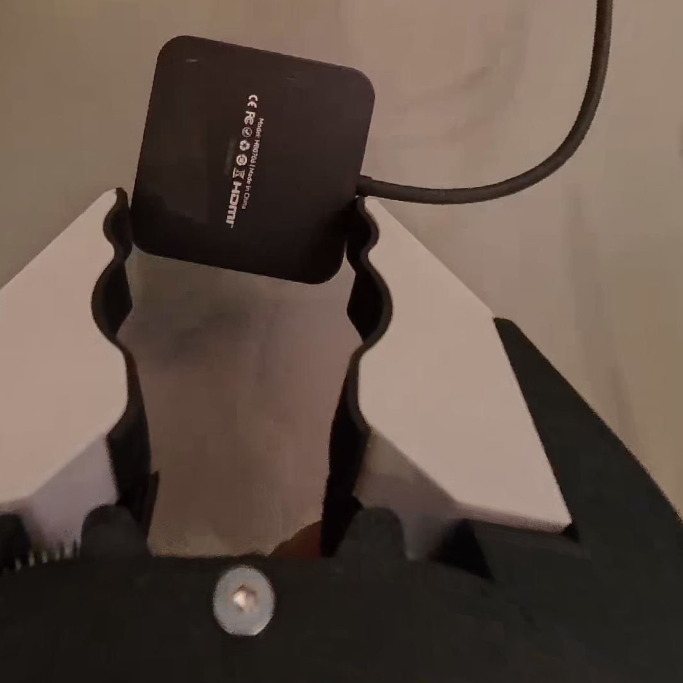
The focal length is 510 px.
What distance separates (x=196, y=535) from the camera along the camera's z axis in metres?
0.190

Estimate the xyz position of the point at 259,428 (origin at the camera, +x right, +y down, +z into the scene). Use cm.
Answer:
(-3.3, 3.0, 19.8)

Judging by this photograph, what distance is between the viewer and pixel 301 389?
0.665 feet

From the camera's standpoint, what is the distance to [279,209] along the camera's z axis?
0.448ft

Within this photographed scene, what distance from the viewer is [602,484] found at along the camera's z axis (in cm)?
7.7

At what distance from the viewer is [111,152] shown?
0.199 meters

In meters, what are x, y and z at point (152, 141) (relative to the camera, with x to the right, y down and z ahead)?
(-0.052, -0.055, 0.126)

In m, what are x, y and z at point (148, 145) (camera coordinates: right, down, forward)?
(-0.053, -0.053, 0.126)

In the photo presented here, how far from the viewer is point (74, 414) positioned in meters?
0.069

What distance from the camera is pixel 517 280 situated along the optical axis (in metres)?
0.222

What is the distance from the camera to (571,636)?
0.062 meters

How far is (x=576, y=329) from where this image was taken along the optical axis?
8.81 inches
